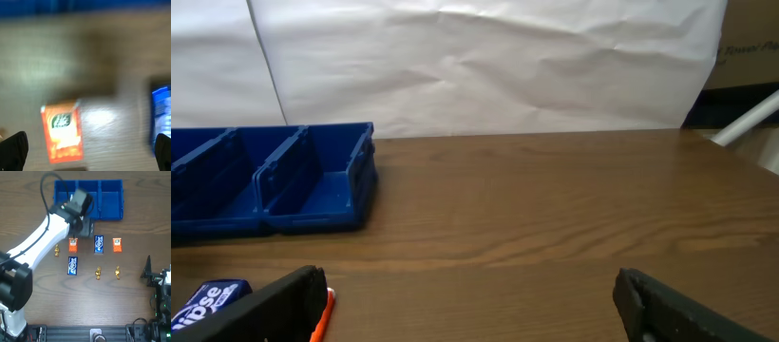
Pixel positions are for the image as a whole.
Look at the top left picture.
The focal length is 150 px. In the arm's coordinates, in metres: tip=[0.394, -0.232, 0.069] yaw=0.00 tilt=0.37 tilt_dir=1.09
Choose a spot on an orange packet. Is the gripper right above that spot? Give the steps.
Orange packet: at (62, 130)
Where the gripper would land: (80, 108)
Gap right in the image ≈ -0.021 m
Gap up in the image ≈ -0.025 m
Image right, in the arm's axes = (cos(yaw), sin(yaw)) = (cos(0.00), sin(0.00)) = (1.000, 0.000)
Image up, in the arm's axes = (-sin(yaw), cos(yaw)) = (0.000, 1.000)
Move = gap right × image right + gap up × image up = -0.021 × (1.000, 0.000) + (-0.025) × (0.000, 1.000) = (-0.021, -0.025) m
Target = tip + move = (0.394, -0.232) + (-0.021, -0.025) = (0.373, -0.257) m
Length of the move = √((-0.021)² + (-0.025)²) = 0.033 m
Lined up (within 0.02 m)? 0.033 ≥ 0.02, so no
